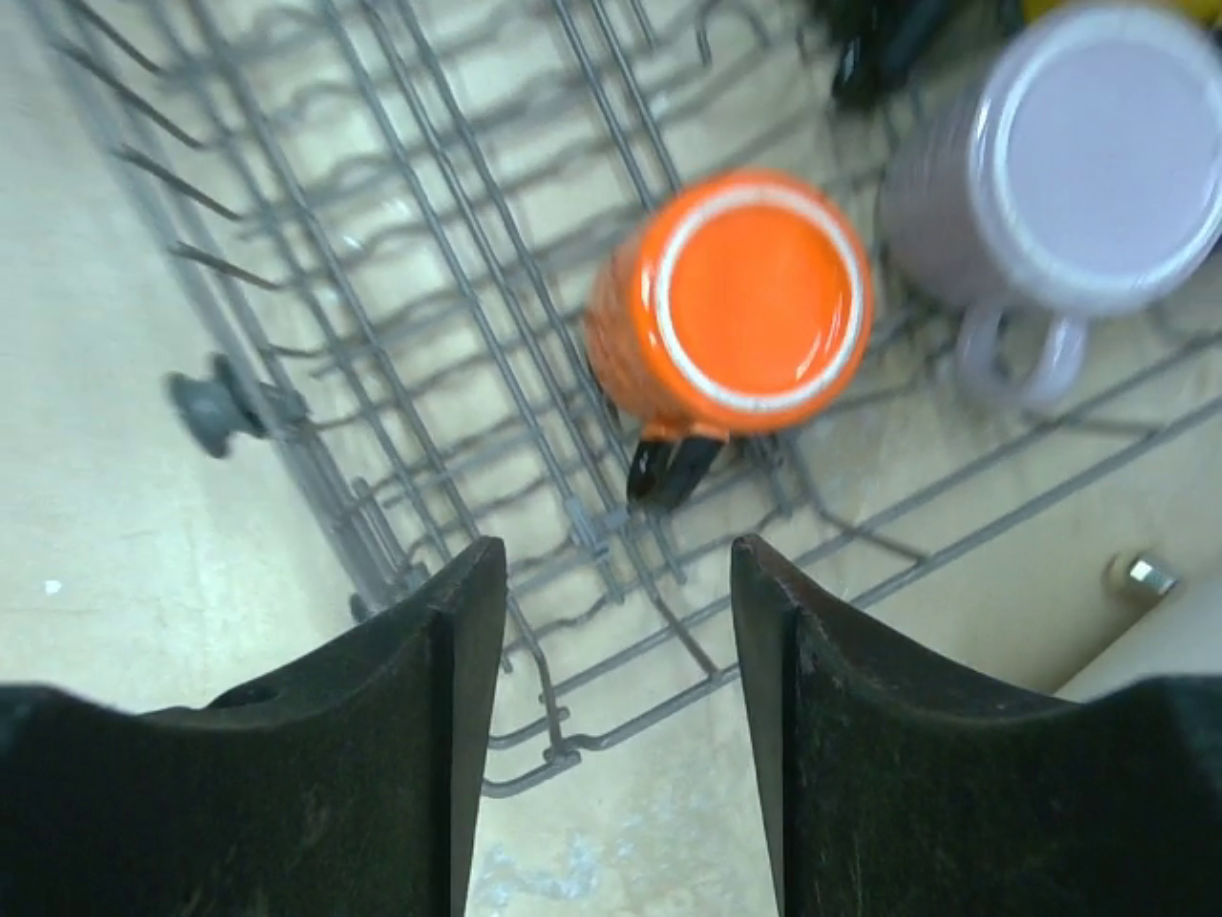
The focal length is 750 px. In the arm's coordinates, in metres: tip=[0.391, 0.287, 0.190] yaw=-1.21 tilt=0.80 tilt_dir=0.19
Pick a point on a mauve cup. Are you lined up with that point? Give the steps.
Mauve cup: pixel (1100, 144)
Spot straight below the gripper: (555, 461)
Gap right in the picture ≈ 0.179 m
Gap up in the picture ≈ 0.111 m
Picture right, in the arm's axes = (cos(yaw), sin(yaw)) = (cos(-1.21), sin(-1.21)) = (0.353, -0.936)
Picture up, in the arm's axes = (-sin(yaw), cos(yaw)) = (0.936, 0.353)
Move = gap right × picture right + gap up × picture up = 0.179 × (0.353, -0.936) + 0.111 × (0.936, 0.353) = (0.167, -0.128) m
New position = tip + move = (0.391, 0.287) + (0.167, -0.128) = (0.558, 0.159) m
Length of the move = √(0.167² + (-0.128)²) = 0.210 m
Lined up (within 0.02 m)? 0.210 ≥ 0.02, so no
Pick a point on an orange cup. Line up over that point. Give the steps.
Orange cup: pixel (749, 306)
Spot straight below the gripper: (555, 461)
Gap right in the picture ≈ 0.055 m
Gap up in the picture ≈ 0.056 m
Picture right, in the arm's axes = (cos(yaw), sin(yaw)) = (cos(-1.21), sin(-1.21)) = (0.353, -0.936)
Picture up, in the arm's axes = (-sin(yaw), cos(yaw)) = (0.936, 0.353)
Move = gap right × picture right + gap up × picture up = 0.055 × (0.353, -0.936) + 0.056 × (0.936, 0.353) = (0.072, -0.032) m
New position = tip + move = (0.391, 0.287) + (0.072, -0.032) = (0.463, 0.255) m
Length of the move = √(0.072² + (-0.032)²) = 0.079 m
Lined up to begin with (within 0.02 m)? 0.079 ≥ 0.02, so no
